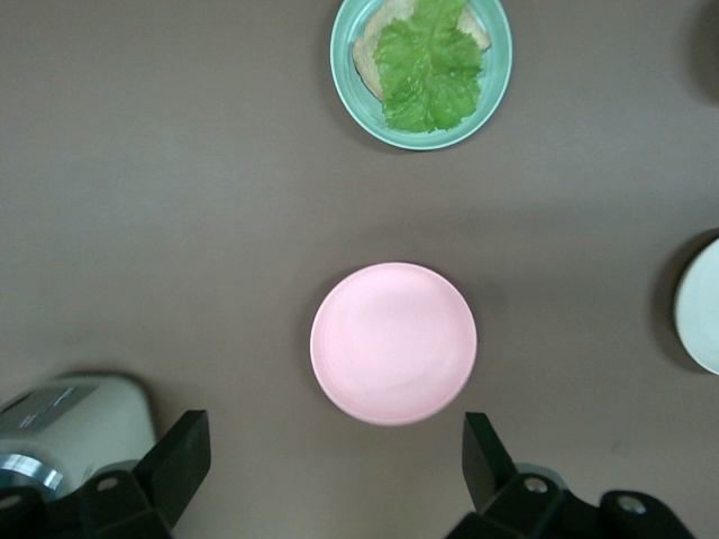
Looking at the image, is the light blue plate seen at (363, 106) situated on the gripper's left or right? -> Right
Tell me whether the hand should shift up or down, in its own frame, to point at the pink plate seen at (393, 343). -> Down
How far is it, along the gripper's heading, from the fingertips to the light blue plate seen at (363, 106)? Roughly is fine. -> Approximately 34 cm
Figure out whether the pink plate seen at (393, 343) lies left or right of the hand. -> Right
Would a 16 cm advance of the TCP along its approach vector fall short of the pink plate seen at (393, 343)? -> Yes
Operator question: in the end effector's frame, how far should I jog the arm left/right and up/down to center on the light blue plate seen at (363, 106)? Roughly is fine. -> 1 cm right, 22 cm up
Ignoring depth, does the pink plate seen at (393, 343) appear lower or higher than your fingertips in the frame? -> Higher
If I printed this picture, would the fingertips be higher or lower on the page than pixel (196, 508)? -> Higher
